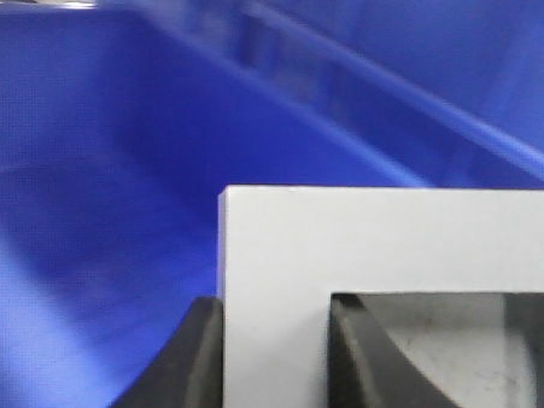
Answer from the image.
Relative to the camera, the spot at pixel column 53, row 123 is deeper than the spot at pixel column 118, row 322 by 0.133 m.
The camera is separated from the spot at pixel column 29, row 385 by 0.412 m.
The distance from the camera to the spot at pixel column 124, row 238 is 0.561 m.
From the lens, the spot at pixel column 475, row 56 is about 0.555 m away.
The estimated depth of the spot at pixel column 227, row 301 from the camera is 0.108 m.
Measured point to point, the spot at pixel column 227, row 301 and the spot at pixel column 124, row 238 are 0.471 m apart.
From the viewpoint of this photo, the spot at pixel column 275, row 48 is 0.735 m away.
